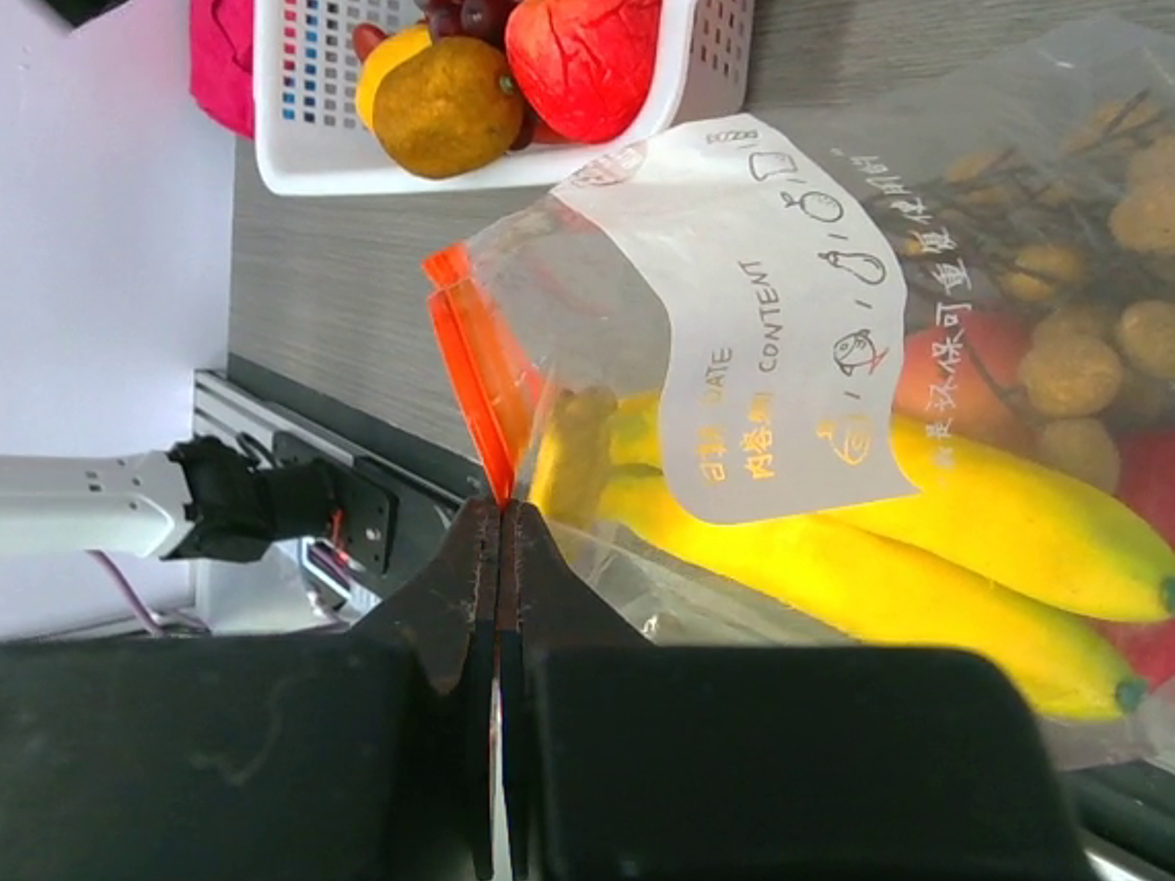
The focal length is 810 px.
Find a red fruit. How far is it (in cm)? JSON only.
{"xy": [583, 33], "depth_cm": 28.9}
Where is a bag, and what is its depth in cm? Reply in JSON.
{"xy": [820, 375], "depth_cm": 16.3}
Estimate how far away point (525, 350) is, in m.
0.157
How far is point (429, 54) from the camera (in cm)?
32.2
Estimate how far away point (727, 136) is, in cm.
18.9
